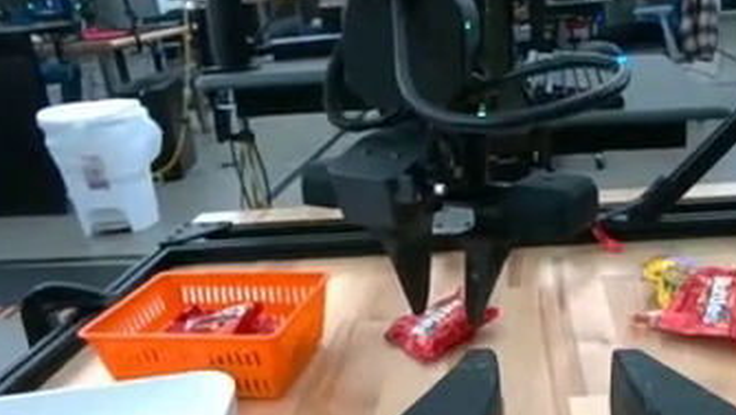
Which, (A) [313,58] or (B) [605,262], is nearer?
(B) [605,262]

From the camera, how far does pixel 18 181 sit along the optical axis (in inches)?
167.98

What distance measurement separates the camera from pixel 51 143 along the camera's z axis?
3.680m

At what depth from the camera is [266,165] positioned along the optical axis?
1392mm

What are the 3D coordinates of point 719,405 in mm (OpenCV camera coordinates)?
(41, 23, 77)

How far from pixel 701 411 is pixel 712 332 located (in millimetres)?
471

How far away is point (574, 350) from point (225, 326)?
0.262m

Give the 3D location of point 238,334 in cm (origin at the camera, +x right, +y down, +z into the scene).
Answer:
(-9.3, 9.5, 54.3)

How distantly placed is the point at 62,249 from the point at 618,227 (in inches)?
138.42

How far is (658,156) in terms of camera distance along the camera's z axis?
39.64 inches

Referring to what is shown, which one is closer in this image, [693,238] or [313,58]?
[693,238]

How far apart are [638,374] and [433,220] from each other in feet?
1.197

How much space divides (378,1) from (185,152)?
433.8 centimetres

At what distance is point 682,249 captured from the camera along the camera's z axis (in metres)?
0.669

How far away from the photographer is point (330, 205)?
0.446 metres

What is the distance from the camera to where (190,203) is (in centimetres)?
404.0

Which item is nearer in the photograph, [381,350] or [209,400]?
[209,400]

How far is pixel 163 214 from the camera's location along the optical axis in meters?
3.901

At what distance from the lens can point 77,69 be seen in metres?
4.618

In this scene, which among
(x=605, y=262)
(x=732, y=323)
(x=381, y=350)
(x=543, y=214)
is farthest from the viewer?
(x=605, y=262)

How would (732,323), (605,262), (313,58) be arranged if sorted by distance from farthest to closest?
(313,58)
(605,262)
(732,323)

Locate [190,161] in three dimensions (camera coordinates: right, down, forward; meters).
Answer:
(-1.048, -0.269, 4.590)

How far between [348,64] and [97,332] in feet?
1.020
